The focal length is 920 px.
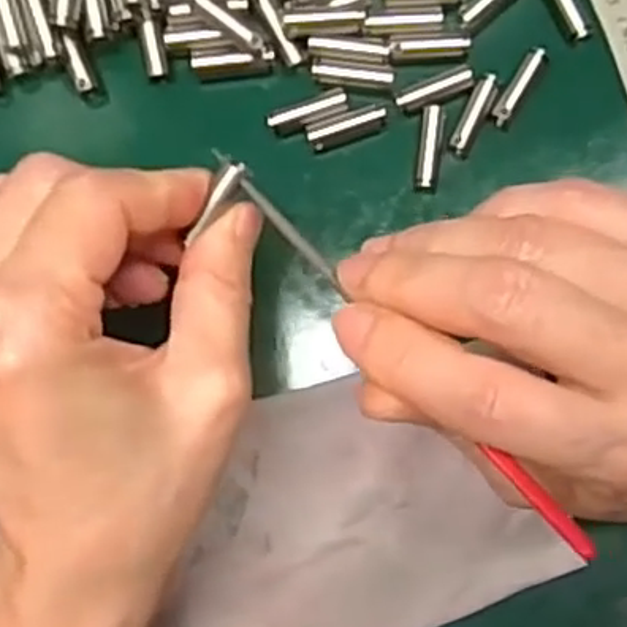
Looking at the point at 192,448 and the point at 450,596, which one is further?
the point at 450,596

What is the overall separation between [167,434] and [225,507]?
77 millimetres

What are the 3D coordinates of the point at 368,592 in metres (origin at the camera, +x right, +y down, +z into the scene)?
(0.016, 0.087, 0.277)

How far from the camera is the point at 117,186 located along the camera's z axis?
216mm

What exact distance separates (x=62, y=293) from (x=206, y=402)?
0.135 feet

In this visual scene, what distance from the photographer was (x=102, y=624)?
0.723 feet

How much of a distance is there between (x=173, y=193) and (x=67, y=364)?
0.051m

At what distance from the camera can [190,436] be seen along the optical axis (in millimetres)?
217

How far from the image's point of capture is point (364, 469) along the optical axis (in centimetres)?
28.1

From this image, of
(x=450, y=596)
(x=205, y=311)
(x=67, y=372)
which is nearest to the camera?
(x=67, y=372)

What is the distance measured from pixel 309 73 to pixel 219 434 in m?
0.129

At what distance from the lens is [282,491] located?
28.5 centimetres

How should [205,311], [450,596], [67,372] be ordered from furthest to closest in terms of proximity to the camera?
[450,596], [205,311], [67,372]

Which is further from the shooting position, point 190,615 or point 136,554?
point 190,615

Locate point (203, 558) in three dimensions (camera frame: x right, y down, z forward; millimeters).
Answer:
(-34, 76, 282)

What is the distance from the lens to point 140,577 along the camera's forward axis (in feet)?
0.725

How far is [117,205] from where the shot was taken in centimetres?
21.3

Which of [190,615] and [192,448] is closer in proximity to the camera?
[192,448]

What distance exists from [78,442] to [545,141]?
17.6 cm

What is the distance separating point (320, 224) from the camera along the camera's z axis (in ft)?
0.977

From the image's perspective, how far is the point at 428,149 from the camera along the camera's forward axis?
0.293 metres

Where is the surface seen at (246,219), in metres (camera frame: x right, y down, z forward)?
(-0.016, -0.023, 0.244)

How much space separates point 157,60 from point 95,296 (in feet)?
0.390
